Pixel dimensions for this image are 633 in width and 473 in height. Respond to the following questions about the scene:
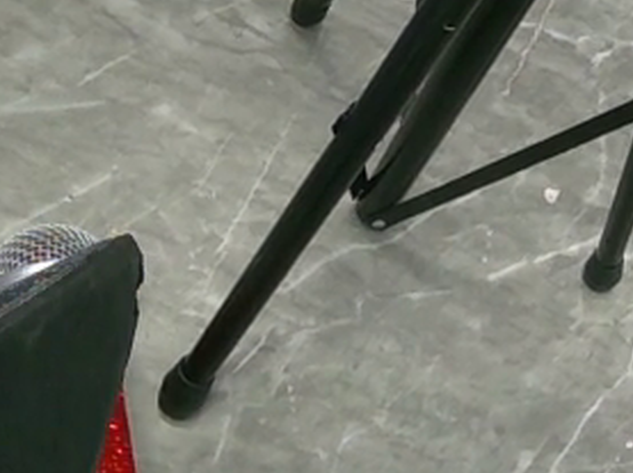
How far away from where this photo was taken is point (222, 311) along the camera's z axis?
33.3cm

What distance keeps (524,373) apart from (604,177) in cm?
13.5

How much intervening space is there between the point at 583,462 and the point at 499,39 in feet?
0.684

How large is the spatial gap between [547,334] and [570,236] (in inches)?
2.40

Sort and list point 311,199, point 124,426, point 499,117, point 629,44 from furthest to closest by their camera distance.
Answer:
1. point 629,44
2. point 499,117
3. point 124,426
4. point 311,199

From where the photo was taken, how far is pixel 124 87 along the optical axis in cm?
44.1

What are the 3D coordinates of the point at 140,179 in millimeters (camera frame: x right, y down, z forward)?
(-79, -27, 421)

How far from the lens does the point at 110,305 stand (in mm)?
143

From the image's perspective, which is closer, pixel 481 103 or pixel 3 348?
pixel 3 348

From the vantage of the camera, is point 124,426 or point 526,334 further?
point 526,334

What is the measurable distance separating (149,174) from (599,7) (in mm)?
314

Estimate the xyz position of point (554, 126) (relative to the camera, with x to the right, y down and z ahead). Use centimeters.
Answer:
(13.6, -6.3, 49.8)

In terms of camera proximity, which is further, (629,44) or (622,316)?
(629,44)

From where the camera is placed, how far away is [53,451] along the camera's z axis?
12.5 cm

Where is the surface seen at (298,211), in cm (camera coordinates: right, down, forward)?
(-0.5, -0.8, 29.3)

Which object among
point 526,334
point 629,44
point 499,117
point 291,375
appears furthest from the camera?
point 629,44

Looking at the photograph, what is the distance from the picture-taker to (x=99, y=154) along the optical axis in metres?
0.421

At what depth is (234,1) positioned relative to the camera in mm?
482

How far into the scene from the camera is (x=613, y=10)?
1.830 feet

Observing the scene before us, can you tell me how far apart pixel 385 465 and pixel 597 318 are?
0.452ft

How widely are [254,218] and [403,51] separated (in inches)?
7.49

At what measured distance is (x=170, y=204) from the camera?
1.371 ft

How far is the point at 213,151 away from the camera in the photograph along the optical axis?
43.6 centimetres
